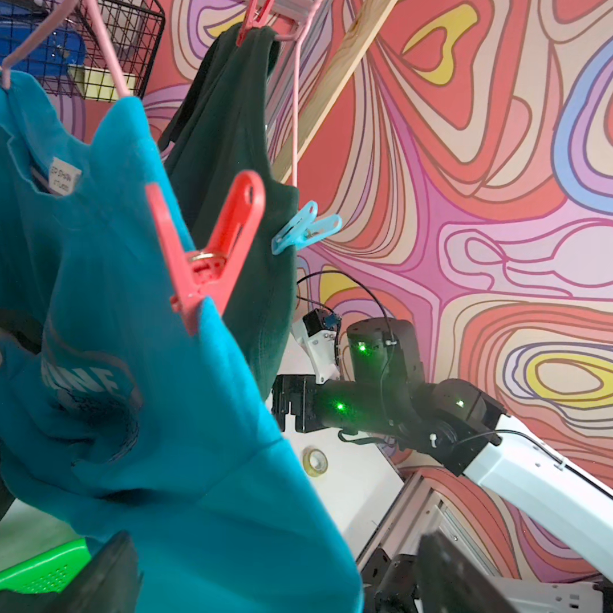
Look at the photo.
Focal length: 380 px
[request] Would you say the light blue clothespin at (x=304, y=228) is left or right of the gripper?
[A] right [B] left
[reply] A
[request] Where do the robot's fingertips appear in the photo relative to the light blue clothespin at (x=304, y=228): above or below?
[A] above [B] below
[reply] B
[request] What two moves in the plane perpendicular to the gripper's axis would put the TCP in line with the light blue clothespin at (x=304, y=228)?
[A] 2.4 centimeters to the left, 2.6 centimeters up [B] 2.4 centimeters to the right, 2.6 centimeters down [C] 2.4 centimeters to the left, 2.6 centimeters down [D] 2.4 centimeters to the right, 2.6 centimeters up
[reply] D
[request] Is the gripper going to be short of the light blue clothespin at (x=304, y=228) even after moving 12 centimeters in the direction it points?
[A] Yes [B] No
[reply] A
